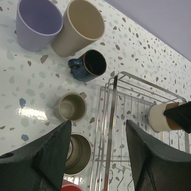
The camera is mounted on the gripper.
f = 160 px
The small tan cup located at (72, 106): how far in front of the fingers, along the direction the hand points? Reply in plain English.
Close to 15.8 centimeters.
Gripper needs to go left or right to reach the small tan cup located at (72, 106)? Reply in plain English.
Left!
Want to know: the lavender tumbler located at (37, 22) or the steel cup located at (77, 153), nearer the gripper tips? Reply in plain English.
The steel cup is closer.
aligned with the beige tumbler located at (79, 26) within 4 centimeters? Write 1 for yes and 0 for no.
0
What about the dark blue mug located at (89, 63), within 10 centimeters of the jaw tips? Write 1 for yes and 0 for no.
0
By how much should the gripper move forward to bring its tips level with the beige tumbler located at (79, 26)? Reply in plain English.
About 28.8 centimeters along the axis.
